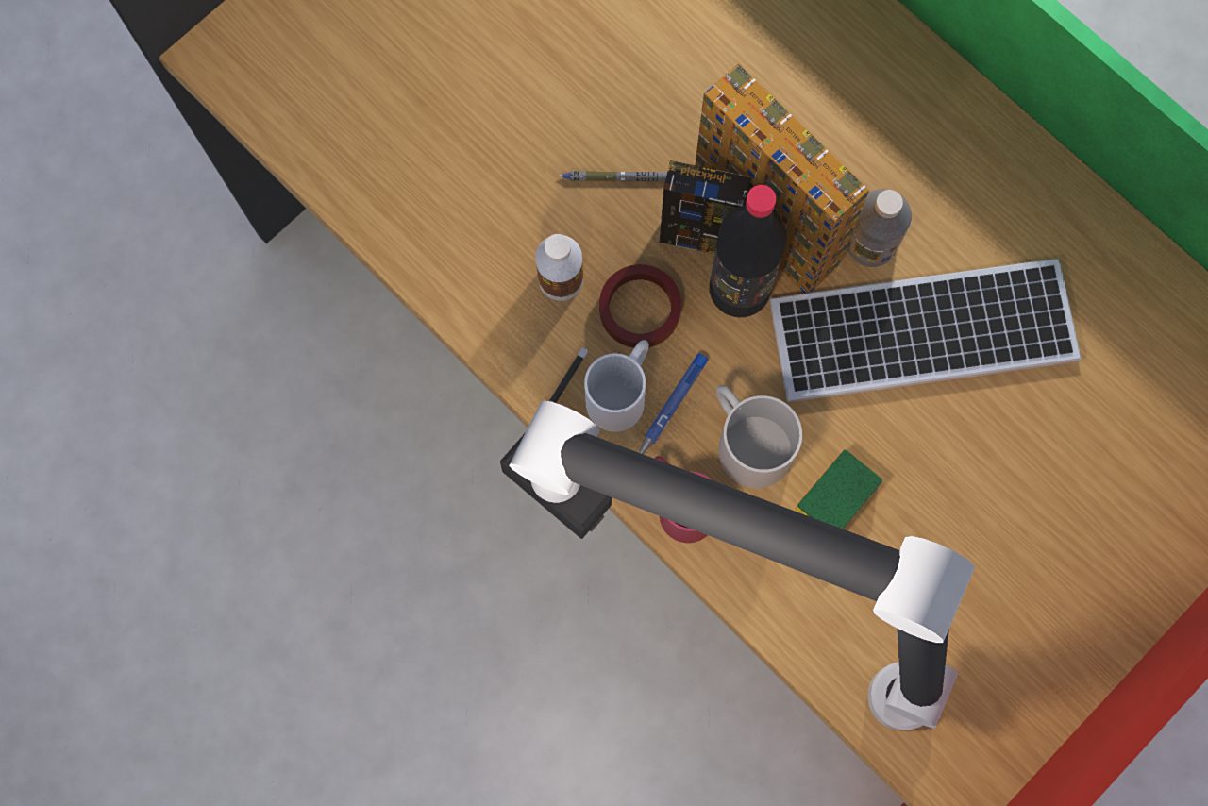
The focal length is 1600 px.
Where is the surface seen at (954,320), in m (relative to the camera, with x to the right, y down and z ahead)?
(0.424, -0.100, 1.937)

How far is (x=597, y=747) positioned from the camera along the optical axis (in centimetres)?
250.6

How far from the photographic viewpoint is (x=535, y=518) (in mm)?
2594

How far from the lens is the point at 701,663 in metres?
2.536

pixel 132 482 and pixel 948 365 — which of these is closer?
pixel 948 365

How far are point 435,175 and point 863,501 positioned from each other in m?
0.665

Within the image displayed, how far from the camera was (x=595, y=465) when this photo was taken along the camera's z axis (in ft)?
4.459

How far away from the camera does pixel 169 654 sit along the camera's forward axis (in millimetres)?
2546

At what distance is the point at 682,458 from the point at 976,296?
408 mm

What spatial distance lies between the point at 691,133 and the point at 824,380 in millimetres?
361

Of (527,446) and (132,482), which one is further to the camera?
(132,482)

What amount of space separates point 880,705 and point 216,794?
117.3cm

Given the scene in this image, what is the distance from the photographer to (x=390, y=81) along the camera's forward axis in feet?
6.681

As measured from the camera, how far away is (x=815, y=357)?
75.88 inches

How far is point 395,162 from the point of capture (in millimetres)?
2010

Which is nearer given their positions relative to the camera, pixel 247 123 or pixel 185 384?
pixel 247 123

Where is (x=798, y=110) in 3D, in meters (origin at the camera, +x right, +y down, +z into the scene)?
(0.246, -0.369, 2.022)
